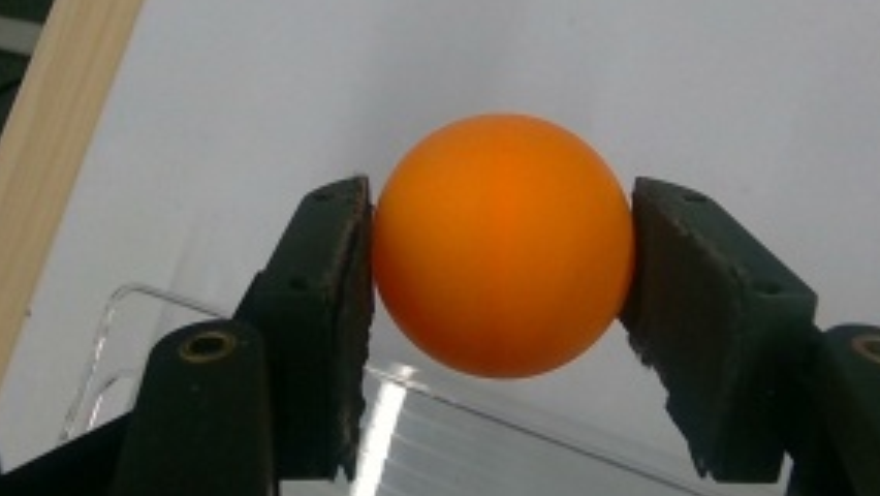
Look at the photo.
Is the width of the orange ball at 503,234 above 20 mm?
Yes
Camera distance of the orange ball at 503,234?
8.1 cm
